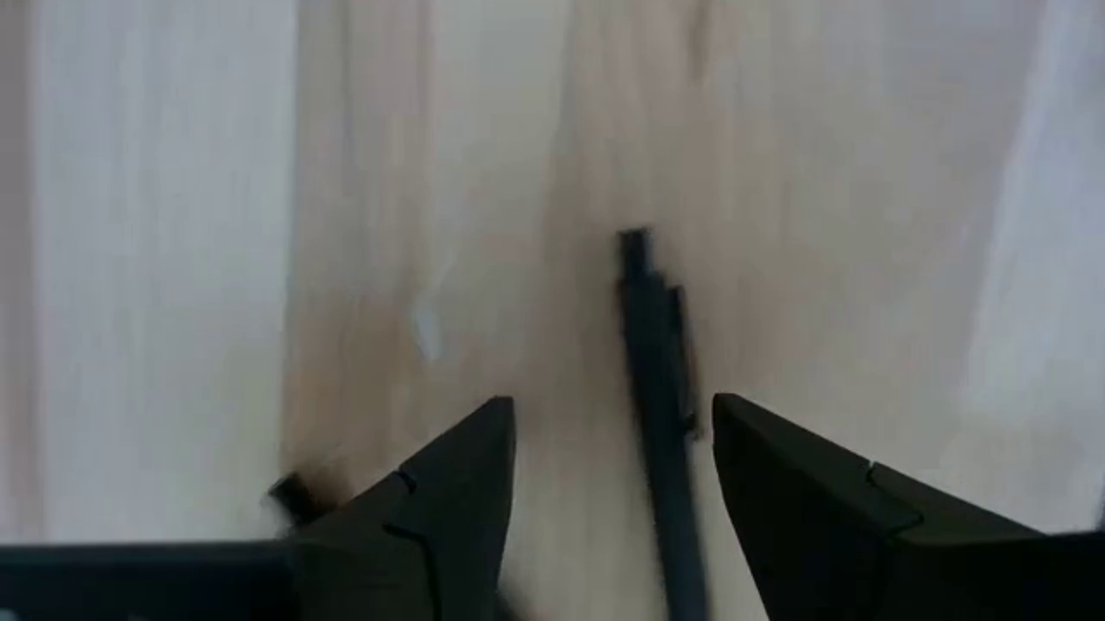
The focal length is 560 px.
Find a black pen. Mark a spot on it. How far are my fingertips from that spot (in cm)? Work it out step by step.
Where the fingertips would meet: pixel (608, 413), depth ≈ 11.0 cm
Black pen: pixel (656, 414), depth ≈ 11.9 cm
Ahead = object depth − fingertip depth = 11.9 − 11.0 = 0.9 cm
Right of the fingertips ≈ 1.1 cm
Down from the fingertips ≈ 0.2 cm
Total distance = √(ahead² + right² + down²) = √(0.9² + 1.1² + 0.2²) = 1.4 cm
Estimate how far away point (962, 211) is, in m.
0.12
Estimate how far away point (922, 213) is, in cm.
12.0
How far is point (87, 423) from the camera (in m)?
0.11
